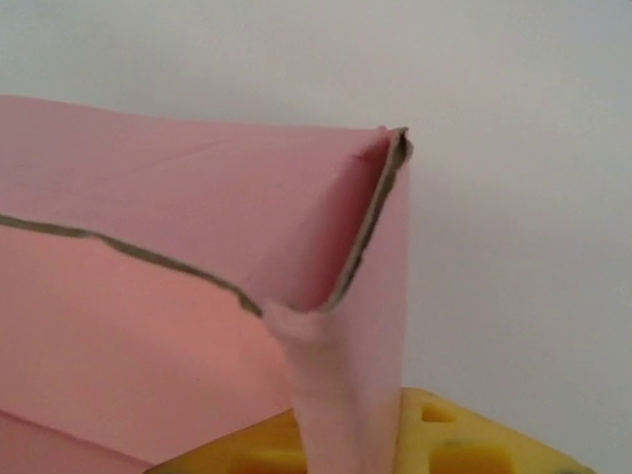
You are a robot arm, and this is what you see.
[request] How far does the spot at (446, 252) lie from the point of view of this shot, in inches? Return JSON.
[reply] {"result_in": 11.8}
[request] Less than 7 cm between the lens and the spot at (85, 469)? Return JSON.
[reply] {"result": false}
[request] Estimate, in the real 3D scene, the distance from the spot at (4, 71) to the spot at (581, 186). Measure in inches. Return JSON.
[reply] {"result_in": 15.1}
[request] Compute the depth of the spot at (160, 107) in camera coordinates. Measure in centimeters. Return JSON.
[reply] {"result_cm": 33.9}
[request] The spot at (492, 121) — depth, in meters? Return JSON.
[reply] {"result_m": 0.346}
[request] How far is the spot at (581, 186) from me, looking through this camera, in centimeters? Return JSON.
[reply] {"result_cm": 32.5}
